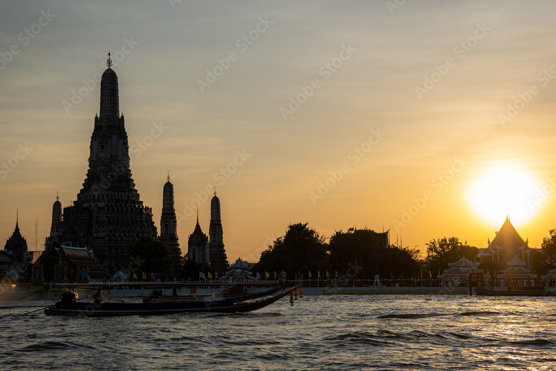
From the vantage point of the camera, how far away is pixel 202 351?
32.0m

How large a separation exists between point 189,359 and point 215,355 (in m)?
1.50

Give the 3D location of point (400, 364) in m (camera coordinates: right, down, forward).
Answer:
(4.91, 7.21, 27.71)

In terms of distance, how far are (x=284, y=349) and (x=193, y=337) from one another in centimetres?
731

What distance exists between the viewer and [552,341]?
34.9 meters

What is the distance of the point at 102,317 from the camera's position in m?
49.5

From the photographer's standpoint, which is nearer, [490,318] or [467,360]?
[467,360]

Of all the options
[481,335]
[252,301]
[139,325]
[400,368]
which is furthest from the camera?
[252,301]

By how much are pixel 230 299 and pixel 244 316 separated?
2889mm

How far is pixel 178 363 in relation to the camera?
28449 millimetres

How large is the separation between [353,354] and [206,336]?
34.1 ft

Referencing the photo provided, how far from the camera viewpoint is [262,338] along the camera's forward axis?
36.7 metres

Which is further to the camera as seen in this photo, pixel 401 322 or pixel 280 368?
pixel 401 322

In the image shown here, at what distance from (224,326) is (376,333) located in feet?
33.3

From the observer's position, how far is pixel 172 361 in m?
28.9

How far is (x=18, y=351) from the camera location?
104ft

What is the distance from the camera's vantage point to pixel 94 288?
50.7 m

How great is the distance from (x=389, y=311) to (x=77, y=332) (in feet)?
86.6

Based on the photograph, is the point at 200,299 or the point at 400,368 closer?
the point at 400,368

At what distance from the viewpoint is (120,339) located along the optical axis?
1447 inches

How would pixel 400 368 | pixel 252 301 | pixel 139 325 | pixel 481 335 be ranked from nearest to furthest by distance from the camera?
pixel 400 368 → pixel 481 335 → pixel 139 325 → pixel 252 301

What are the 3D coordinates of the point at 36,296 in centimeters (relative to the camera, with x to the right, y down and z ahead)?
(-2686, 1237, 7629)

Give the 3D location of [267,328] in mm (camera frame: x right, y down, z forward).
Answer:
(-669, 8806, 42459)
